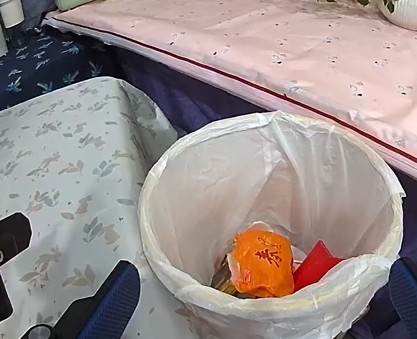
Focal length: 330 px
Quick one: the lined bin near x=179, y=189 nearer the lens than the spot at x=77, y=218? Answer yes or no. No
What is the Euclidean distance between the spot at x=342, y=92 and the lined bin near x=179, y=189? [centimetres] 22.6 centimetres
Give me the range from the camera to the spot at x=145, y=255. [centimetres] 26.8 centimetres
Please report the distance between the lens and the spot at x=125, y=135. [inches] 16.8 inches
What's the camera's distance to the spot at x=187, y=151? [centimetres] 37.3 centimetres
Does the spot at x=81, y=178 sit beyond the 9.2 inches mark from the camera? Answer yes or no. Yes
